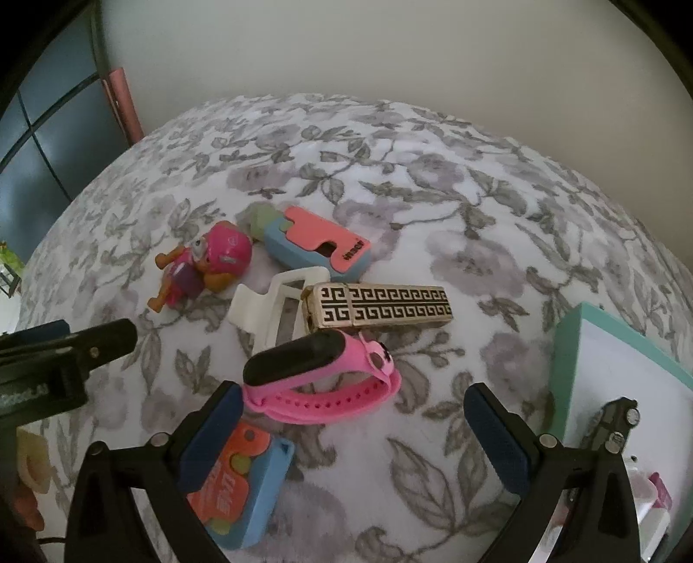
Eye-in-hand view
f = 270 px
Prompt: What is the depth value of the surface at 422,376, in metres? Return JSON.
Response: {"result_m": 0.135}

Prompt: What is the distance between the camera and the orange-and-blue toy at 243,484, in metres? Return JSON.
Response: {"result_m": 0.092}

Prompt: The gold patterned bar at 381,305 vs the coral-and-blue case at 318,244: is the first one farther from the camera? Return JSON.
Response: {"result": false}

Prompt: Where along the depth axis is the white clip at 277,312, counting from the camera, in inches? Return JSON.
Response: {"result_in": 5.3}

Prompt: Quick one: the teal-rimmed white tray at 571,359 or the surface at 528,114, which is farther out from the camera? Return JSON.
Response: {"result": "surface at 528,114"}

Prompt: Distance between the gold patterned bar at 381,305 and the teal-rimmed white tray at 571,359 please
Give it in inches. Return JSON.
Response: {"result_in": 4.3}

